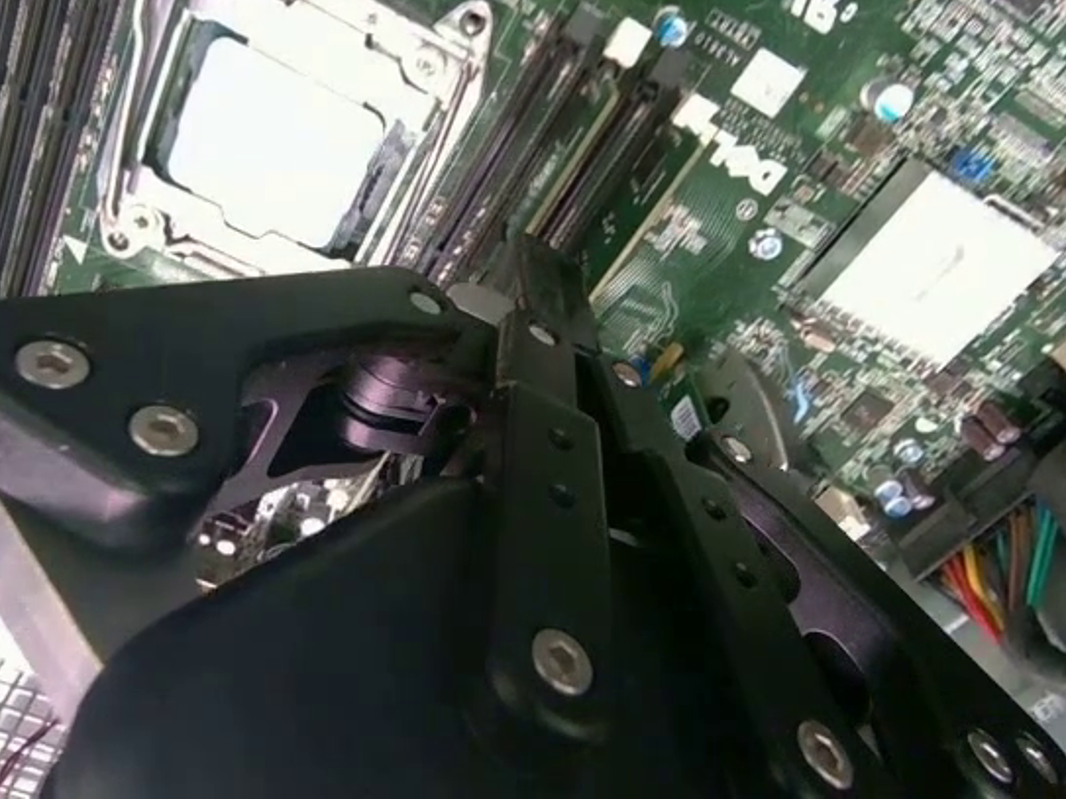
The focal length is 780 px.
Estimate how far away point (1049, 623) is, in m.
0.202
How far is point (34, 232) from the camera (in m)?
0.204
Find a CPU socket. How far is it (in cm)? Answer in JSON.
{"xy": [285, 130], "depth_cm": 18.2}
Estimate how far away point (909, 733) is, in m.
0.087
